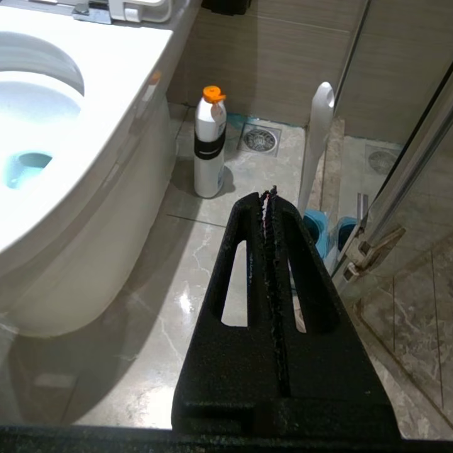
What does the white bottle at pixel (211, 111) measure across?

Maybe 61 mm.

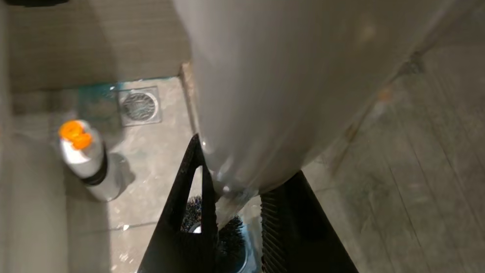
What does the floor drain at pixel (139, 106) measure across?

Maybe 96 mm.

